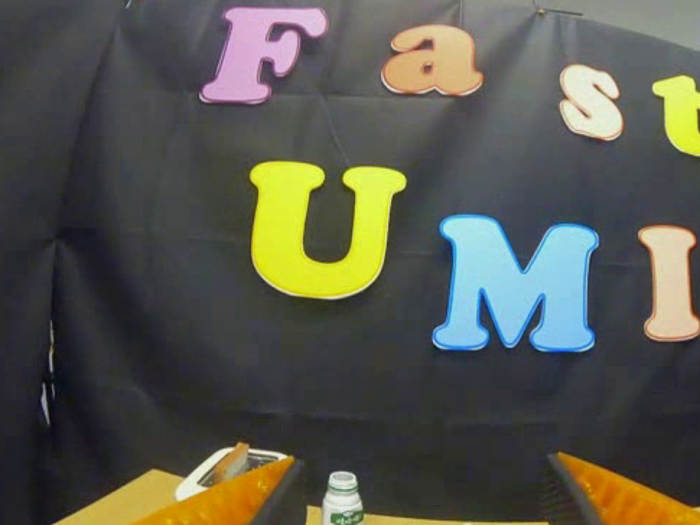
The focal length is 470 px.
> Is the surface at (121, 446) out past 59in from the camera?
Nope
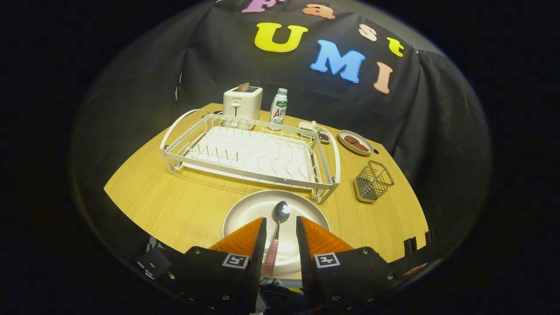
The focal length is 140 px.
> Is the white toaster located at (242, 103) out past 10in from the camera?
Yep
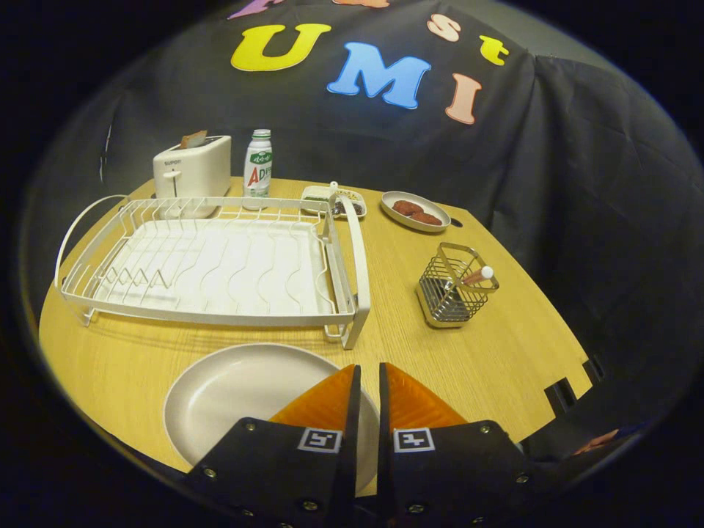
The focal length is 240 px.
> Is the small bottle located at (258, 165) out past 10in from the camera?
Yep
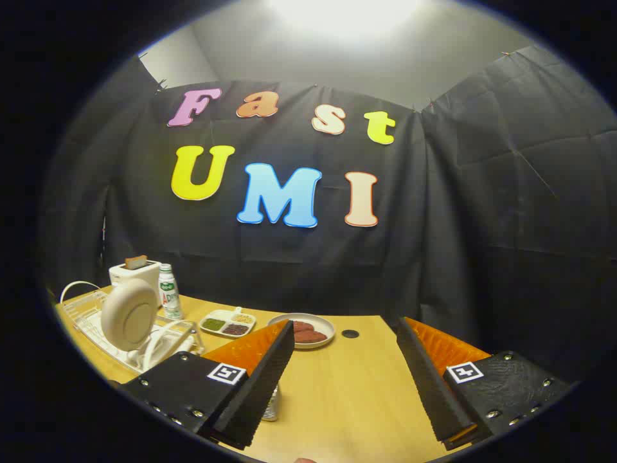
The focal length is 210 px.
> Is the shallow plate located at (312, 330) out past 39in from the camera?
Nope
